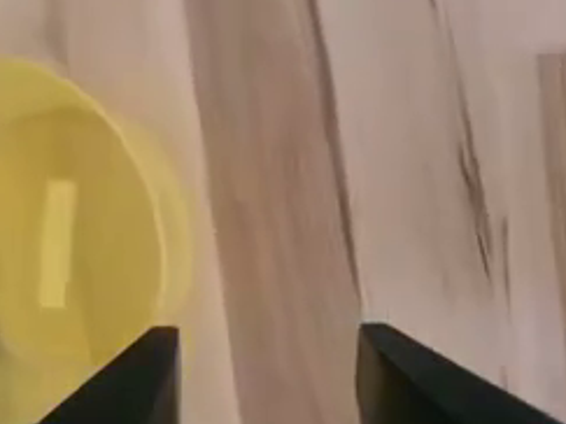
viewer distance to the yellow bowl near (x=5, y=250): 26.5 cm
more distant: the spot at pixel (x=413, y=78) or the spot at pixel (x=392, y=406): the spot at pixel (x=413, y=78)
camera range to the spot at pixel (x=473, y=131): 22.2 cm
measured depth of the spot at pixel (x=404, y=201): 22.8 cm
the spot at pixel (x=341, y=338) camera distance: 23.5 cm
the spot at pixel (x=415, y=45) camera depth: 22.4 cm
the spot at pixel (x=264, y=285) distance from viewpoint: 24.1 cm
